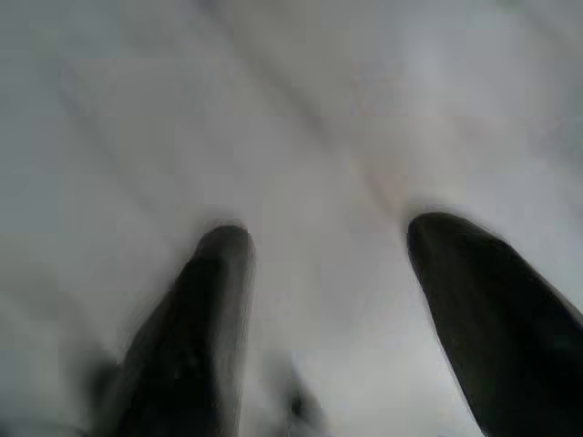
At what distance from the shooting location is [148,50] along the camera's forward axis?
0.708 meters

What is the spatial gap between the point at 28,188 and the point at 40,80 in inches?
8.36

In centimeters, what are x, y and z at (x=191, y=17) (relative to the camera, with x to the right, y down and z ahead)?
(-19.7, -38.8, 71.1)

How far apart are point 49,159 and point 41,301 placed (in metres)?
0.265

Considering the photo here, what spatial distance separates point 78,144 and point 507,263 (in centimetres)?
78.5

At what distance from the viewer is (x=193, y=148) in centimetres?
68.4

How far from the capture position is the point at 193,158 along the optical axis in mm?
682

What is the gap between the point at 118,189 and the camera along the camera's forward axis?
683 mm

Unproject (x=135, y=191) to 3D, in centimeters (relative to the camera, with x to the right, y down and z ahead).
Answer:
(-29.2, -4.6, 68.1)

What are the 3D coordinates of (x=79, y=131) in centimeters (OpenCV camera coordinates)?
(-40.8, -16.3, 69.9)

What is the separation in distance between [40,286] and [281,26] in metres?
0.660

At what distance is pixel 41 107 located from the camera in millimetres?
706

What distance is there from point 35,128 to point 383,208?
673 millimetres

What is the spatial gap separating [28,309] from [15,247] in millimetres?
120

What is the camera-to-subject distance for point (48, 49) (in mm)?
716

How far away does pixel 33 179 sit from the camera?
69.3cm

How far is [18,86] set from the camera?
28.00 inches

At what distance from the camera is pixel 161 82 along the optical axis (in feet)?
2.300
